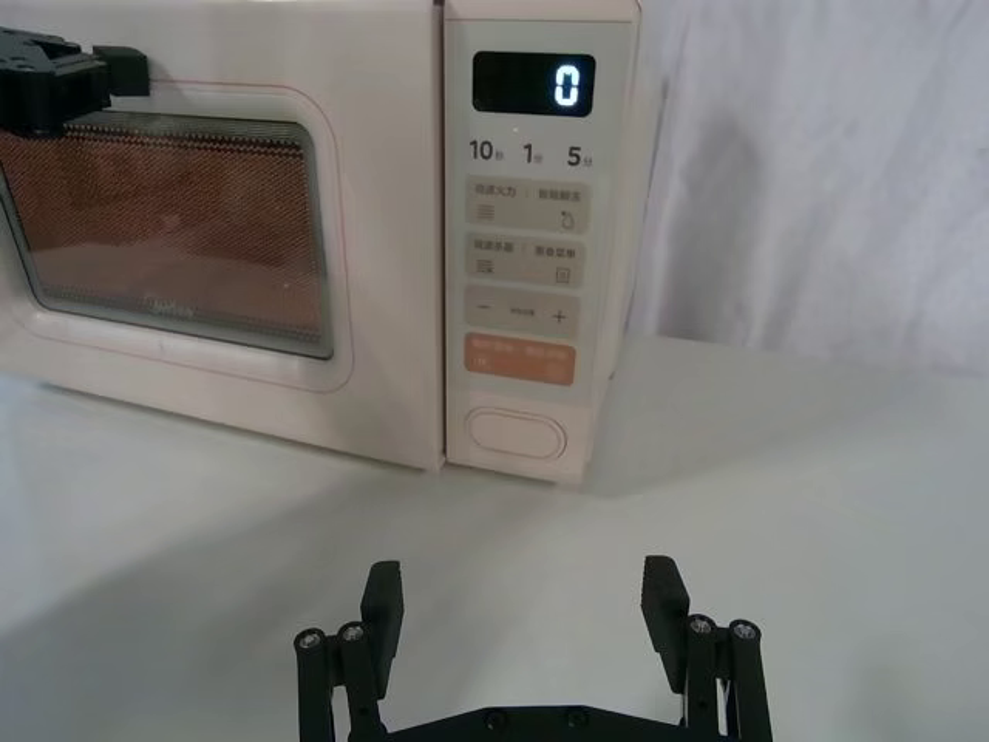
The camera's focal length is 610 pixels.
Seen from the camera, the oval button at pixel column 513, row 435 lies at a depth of 34cm.
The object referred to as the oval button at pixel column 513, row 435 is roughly 6cm long.
